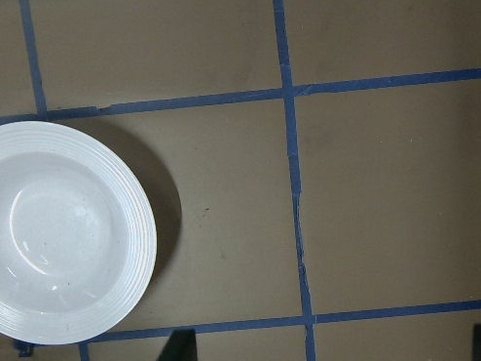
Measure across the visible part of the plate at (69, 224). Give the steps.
Actual size ≈ 21.6 cm
Edge pixels: (70, 128), (70, 341)
Size in pixels = 341 - 128 = 213 px
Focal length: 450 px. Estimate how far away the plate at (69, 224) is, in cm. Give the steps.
Distance = focal length · actual size / size in pixels = 450 · 21.6 / 213 = 45.6 cm
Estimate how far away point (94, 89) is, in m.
0.45
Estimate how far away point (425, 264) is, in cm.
47.4
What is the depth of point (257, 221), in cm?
46.6
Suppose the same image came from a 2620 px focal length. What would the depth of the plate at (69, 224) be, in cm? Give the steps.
Distance = focal length · actual size / size in pixels = 2620 · 21.6 / 213 = 265.7 cm
